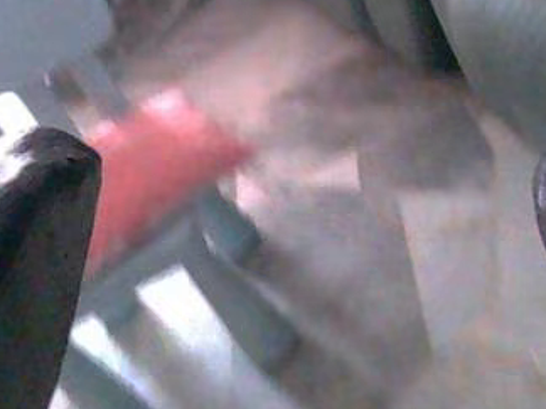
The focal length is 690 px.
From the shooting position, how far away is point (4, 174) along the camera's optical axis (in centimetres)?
7.8

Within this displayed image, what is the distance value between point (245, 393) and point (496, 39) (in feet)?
1.997

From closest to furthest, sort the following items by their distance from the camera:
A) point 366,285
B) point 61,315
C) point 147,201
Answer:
point 61,315
point 147,201
point 366,285

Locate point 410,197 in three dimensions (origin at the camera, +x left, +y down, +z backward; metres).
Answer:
(-0.225, -0.013, -1.131)

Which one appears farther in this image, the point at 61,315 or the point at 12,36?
the point at 12,36

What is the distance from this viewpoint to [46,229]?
78 mm

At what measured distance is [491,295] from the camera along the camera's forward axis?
37.46 inches

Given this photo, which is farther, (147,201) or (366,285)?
(366,285)

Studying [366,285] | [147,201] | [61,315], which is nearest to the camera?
[61,315]

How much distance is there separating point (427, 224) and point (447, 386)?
0.269 metres

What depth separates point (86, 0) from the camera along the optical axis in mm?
935

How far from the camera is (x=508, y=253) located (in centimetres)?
98.3

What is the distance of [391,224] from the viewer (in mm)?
1114

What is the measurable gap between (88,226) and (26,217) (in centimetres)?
2.5

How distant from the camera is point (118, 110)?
1.020 m

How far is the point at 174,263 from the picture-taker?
87.8 centimetres

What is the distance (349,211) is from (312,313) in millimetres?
201

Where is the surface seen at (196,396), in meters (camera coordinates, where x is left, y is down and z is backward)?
(0.115, 0.284, -1.063)

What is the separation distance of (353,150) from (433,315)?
0.400 m

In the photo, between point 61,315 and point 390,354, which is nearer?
point 61,315

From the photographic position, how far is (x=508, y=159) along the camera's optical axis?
3.577ft

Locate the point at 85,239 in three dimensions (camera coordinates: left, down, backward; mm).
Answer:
(27, 5, -99)

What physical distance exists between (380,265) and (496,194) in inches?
8.22
